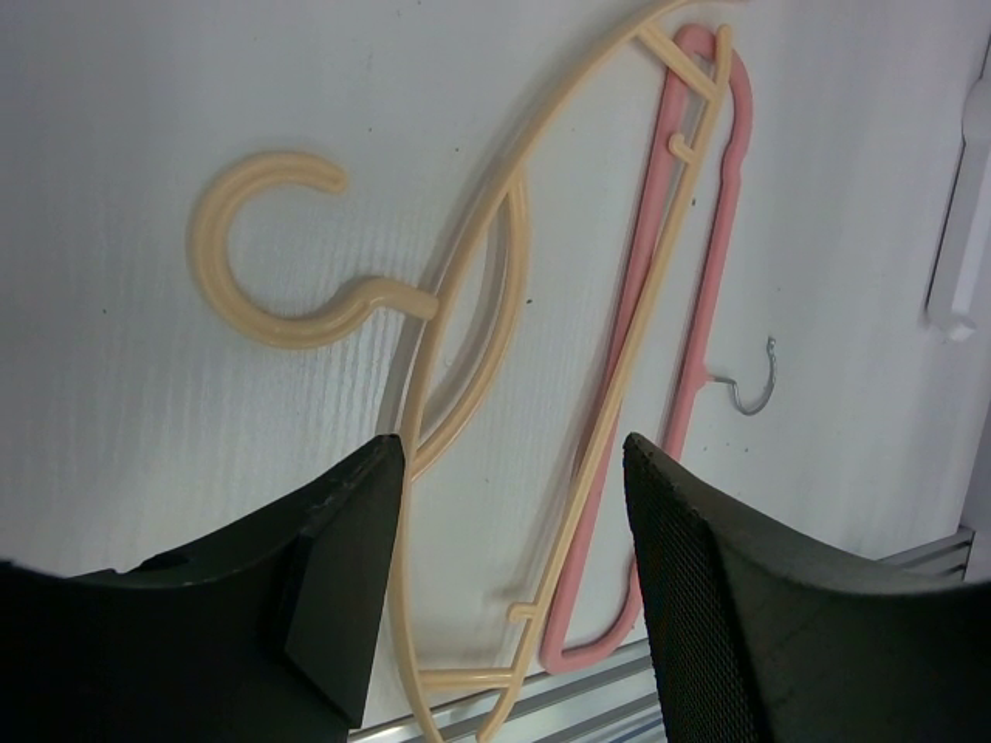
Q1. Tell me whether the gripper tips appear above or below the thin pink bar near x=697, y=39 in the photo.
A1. Below

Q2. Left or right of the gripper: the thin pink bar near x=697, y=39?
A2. Right

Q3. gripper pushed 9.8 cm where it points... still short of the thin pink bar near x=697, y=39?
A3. Yes

